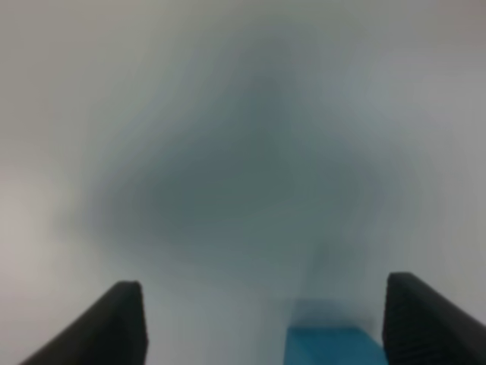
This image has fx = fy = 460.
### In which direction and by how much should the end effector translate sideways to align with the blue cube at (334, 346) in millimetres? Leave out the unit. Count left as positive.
-37

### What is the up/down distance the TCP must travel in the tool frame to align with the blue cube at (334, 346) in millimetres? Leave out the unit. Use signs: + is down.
70

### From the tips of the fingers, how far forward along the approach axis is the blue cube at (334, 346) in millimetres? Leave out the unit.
63

